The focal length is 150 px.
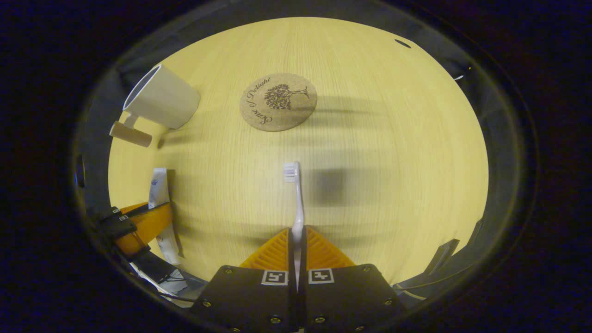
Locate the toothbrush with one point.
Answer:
[299, 217]

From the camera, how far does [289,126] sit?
0.513 feet

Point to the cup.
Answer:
(161,97)

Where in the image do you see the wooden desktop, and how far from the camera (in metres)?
[393, 152], 0.149 metres

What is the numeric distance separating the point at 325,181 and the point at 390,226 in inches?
4.08

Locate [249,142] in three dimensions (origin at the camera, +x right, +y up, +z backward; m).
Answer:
(-0.047, 0.049, -0.160)

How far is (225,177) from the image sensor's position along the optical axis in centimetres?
16.1

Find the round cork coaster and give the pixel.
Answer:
(278, 102)

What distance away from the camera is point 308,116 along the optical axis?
0.156m

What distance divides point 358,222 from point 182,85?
0.944 ft

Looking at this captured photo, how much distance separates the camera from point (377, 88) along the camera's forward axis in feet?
0.492

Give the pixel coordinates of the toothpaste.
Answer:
(160, 194)

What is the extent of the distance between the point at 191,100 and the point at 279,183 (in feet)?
0.592

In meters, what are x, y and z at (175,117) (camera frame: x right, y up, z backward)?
(-0.155, 0.096, -0.141)

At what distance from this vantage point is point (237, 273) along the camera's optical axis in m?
0.068

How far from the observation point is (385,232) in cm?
14.7

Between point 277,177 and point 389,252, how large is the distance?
0.179 meters

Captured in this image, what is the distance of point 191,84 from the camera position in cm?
17.2

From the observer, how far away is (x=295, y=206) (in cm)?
15.5
